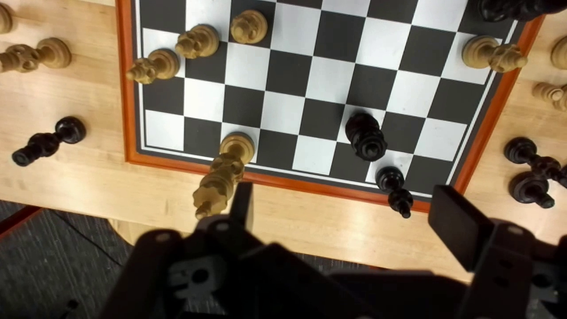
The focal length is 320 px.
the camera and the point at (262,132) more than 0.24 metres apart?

Yes

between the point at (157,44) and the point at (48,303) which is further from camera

The point at (48,303)

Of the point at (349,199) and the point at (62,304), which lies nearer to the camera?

The point at (349,199)

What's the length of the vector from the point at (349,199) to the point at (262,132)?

0.135 metres

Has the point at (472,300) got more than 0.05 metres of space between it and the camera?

Yes

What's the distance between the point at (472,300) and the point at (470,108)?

0.285 metres

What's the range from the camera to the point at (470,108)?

0.312 metres

